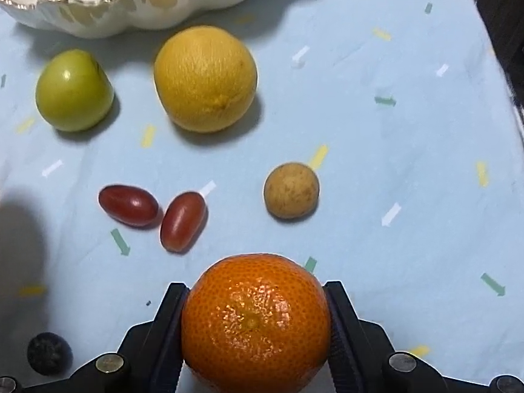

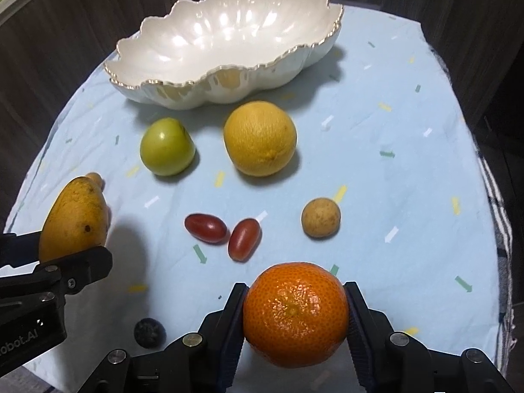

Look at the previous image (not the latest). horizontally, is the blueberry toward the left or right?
left
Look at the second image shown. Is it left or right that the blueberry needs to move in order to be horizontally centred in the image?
right
